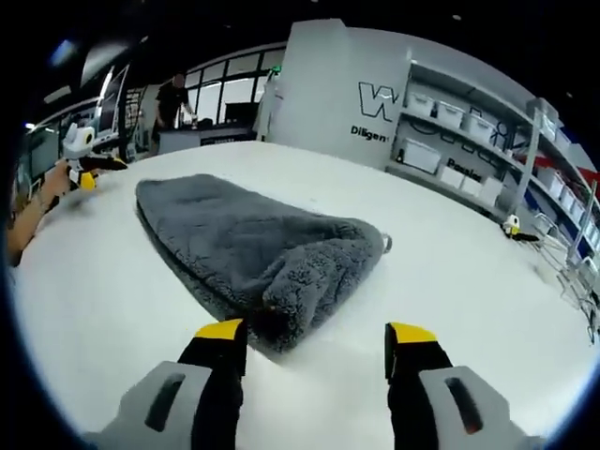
Compare the depth of the grey towel seen at (x=248, y=246) and the spot at (x=335, y=68). Which is farther?
Options: the spot at (x=335, y=68) | the grey towel seen at (x=248, y=246)
the spot at (x=335, y=68)
Compare the depth of the white desk seen at (x=450, y=272) and the spot at (x=453, y=120). Which is farther?
Options: the spot at (x=453, y=120) | the white desk seen at (x=450, y=272)
the spot at (x=453, y=120)
Compare the depth of the spot at (x=452, y=154) and the spot at (x=304, y=270). Which is farther?
Options: the spot at (x=304, y=270) | the spot at (x=452, y=154)
the spot at (x=452, y=154)
Compare the depth of the spot at (x=253, y=228) and the spot at (x=352, y=347). Which is farther?
Options: the spot at (x=352, y=347) | the spot at (x=253, y=228)
the spot at (x=253, y=228)
How far does the camera sit from the spot at (x=346, y=87)?
Options: 203.1 cm | 84.0 cm | 315.8 cm | 130.6 cm
203.1 cm
